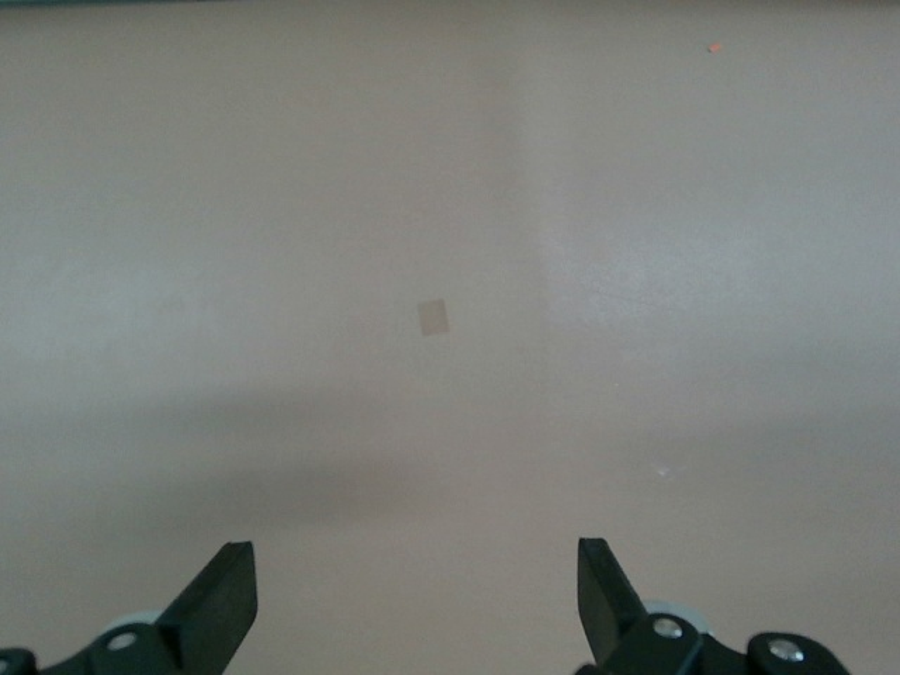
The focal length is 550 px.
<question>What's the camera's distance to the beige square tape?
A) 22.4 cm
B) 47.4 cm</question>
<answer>B)</answer>
